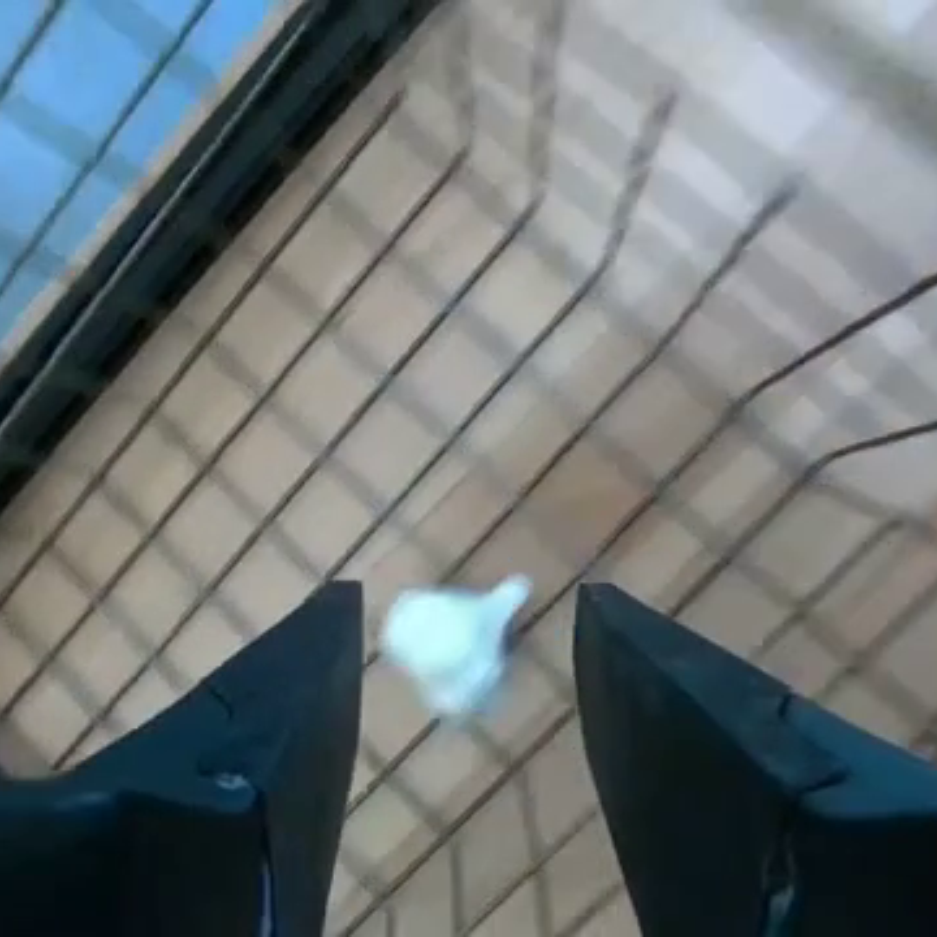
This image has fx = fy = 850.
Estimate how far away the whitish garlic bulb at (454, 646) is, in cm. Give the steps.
Real size ≈ 3.4 cm
Edge pixels: (381, 646), (506, 646)
Apparent size = 506 − 381 = 125 px
Distance from the camera = focal length × real size / apparent size = 850 × 3.4 / 125 = 23.1 cm
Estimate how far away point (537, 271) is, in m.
0.234
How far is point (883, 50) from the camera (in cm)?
21.0
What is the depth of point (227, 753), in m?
0.063
